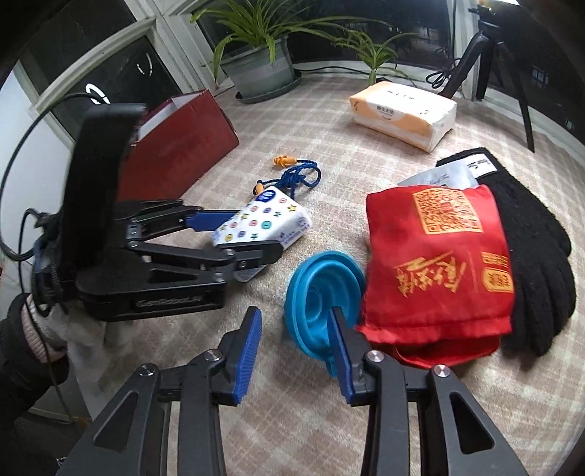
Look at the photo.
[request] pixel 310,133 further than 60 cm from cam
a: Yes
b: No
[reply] b: No
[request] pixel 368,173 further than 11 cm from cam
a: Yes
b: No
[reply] a: Yes
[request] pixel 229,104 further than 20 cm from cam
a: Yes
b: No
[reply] a: Yes
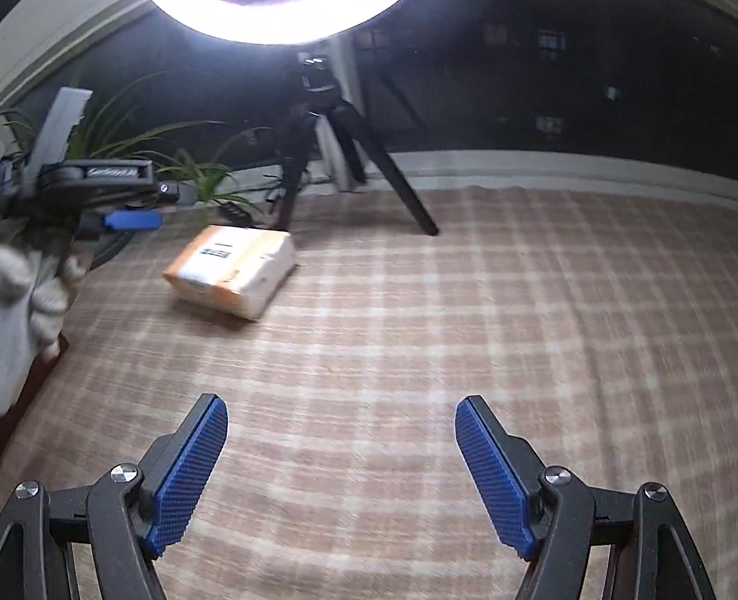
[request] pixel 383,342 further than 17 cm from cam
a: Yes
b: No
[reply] a: Yes
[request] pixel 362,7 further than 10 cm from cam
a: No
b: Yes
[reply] b: Yes
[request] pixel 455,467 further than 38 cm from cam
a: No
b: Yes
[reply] a: No
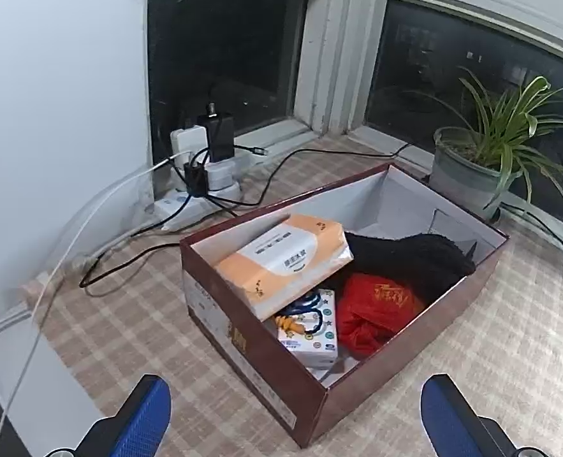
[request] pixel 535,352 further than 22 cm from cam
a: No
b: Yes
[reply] b: Yes
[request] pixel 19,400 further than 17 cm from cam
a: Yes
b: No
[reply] a: Yes
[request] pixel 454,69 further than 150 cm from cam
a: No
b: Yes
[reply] a: No
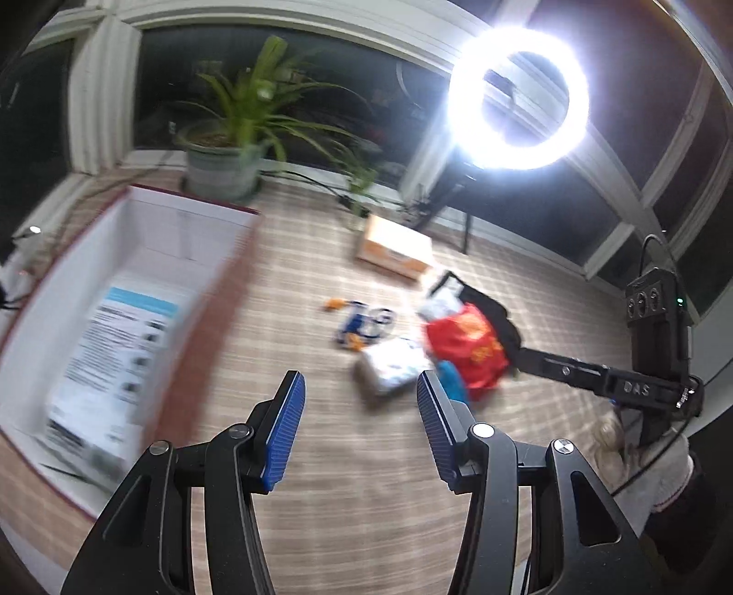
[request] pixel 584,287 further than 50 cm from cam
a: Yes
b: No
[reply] a: Yes
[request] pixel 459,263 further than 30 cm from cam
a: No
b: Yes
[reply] b: Yes
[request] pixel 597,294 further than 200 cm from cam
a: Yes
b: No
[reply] b: No
